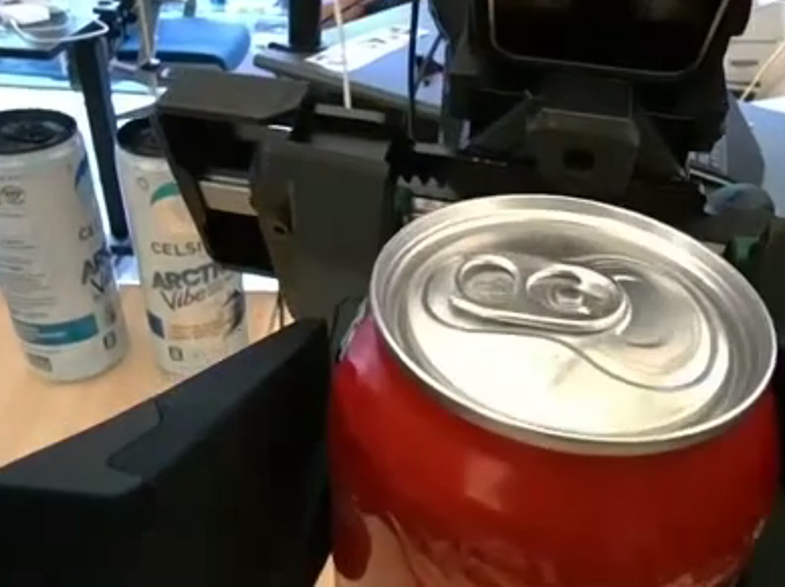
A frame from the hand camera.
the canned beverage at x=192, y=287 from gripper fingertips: 0.303 m
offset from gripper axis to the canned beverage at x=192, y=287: left by 0.166 m, down by 0.099 m
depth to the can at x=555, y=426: 0.071 m
